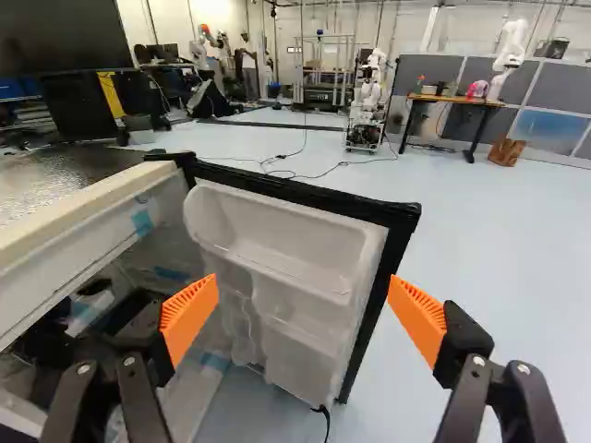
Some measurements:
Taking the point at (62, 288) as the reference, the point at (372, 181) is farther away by 2.1 m.
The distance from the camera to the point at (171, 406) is 0.7 m.
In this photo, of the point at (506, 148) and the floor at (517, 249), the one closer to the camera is the floor at (517, 249).
